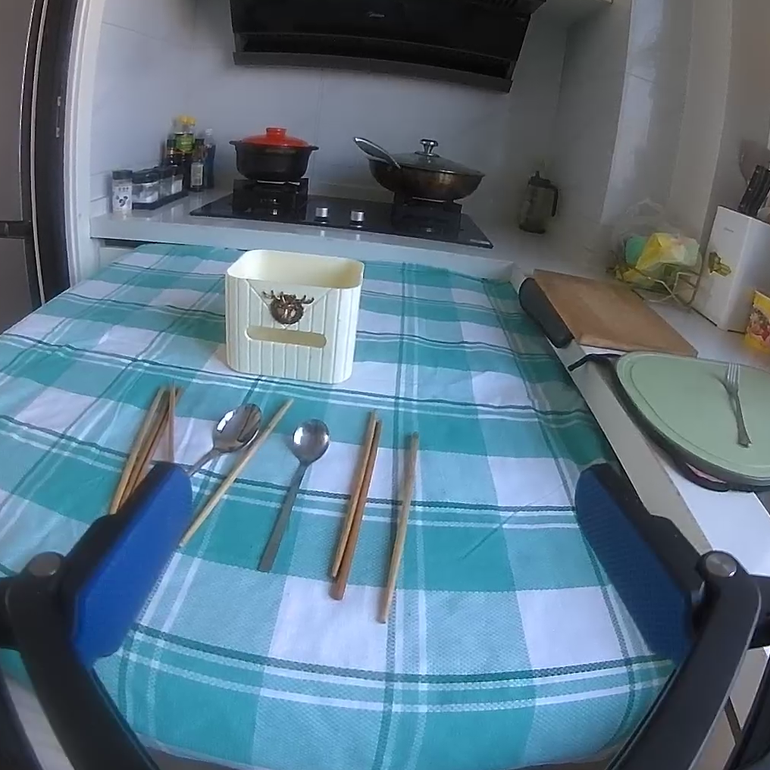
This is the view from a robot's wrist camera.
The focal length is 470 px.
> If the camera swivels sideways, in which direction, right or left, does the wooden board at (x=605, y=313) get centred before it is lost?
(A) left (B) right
(B)
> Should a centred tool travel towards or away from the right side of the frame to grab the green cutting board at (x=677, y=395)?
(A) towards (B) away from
(A)
